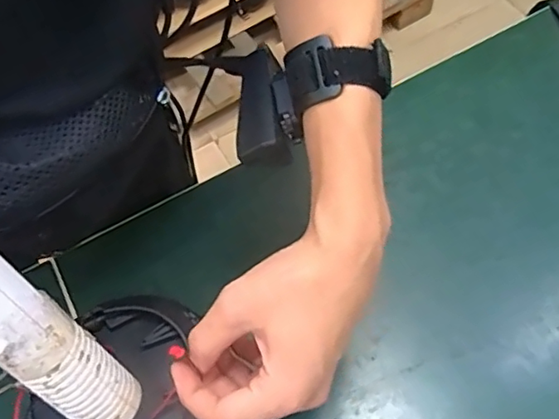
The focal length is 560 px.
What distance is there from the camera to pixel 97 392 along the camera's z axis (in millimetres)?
301

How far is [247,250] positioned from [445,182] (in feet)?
0.630

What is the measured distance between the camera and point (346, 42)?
11.92 inches

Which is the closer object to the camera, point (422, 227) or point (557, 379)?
point (557, 379)

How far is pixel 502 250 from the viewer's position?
0.483 meters

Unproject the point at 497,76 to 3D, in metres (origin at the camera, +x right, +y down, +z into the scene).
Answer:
(0.217, -0.133, 0.566)

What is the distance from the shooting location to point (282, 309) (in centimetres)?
29.0

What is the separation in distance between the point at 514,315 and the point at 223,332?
0.880 feet

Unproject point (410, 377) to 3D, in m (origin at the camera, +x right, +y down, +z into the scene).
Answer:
(0.099, 0.126, 0.433)

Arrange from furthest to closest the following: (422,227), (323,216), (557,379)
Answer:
1. (422,227)
2. (557,379)
3. (323,216)

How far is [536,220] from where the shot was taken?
499mm

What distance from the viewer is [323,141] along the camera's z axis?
0.301 m

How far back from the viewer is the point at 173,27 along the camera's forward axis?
1.301 ft

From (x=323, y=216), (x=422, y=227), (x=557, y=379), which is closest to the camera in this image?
(x=323, y=216)

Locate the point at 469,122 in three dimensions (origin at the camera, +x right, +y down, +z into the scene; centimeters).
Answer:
(17.9, -8.3, 53.8)

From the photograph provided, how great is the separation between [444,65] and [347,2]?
298 millimetres

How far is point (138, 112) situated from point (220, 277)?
184 mm

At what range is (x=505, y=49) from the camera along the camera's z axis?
582mm

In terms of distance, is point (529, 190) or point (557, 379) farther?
point (529, 190)

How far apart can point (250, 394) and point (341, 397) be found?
0.487ft

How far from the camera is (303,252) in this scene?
296 mm

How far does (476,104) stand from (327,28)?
11.58 inches
